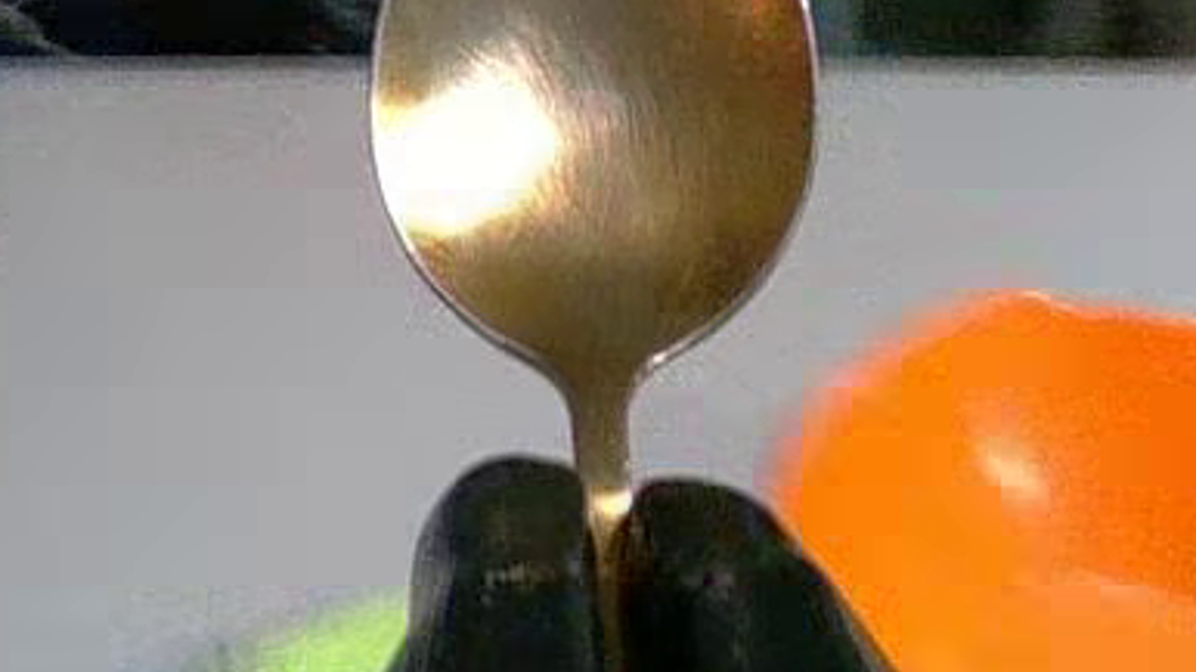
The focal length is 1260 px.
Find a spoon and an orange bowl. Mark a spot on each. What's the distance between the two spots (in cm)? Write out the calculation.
Spoon: pixel (590, 41), depth ~ 11.9 cm
Orange bowl: pixel (1175, 562), depth ~ 29.0 cm
Offset in the image plane ~ 16.3 cm
Depth offset = 29.0 - 11.9 = 17.1 cm
Distance = sqrt(offset in the image plane**2 + depth offset**2) = sqrt(16.3**2 + 17.1**2) = 23.6 cm
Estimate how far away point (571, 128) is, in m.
0.119
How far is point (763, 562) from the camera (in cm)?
8.1
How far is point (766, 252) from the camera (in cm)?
11.9
